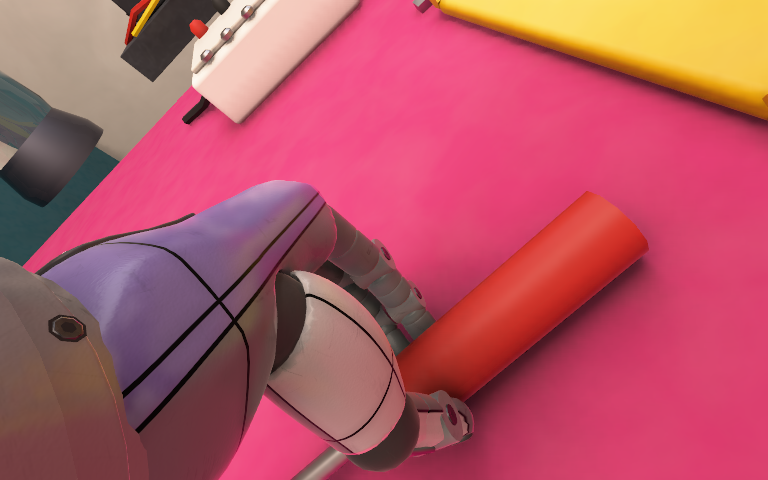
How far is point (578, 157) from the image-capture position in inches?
8.18

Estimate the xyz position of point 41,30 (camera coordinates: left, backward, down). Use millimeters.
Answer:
(1695, -2082, -1036)

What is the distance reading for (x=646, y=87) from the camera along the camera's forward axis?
0.671ft

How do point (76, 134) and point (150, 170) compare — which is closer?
point (150, 170)

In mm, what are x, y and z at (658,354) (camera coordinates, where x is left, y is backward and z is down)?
(-95, -146, 40)

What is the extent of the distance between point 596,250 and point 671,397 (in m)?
0.053

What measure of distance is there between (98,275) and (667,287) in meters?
0.174

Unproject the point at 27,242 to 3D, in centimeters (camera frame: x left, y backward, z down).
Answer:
(138.7, -163.7, 1.0)

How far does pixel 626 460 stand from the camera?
0.137 meters

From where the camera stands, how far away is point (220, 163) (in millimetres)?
524

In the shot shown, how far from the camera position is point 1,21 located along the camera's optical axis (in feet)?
6.618

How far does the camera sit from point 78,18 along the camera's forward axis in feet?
6.882

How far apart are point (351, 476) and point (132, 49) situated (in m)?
1.383

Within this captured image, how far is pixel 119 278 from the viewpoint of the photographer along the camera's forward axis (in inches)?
2.46

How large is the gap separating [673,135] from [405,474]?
187mm

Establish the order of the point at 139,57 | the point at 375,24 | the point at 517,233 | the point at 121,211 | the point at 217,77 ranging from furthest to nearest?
the point at 139,57
the point at 121,211
the point at 217,77
the point at 375,24
the point at 517,233

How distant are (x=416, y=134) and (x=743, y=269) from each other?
205mm

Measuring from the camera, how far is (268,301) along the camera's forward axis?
0.261 feet

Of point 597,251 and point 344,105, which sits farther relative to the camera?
point 344,105

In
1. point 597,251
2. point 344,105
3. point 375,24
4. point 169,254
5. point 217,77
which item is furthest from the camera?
point 217,77

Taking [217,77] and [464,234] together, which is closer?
[464,234]

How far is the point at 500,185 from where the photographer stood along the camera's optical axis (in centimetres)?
22.9

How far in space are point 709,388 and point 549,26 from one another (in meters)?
0.208
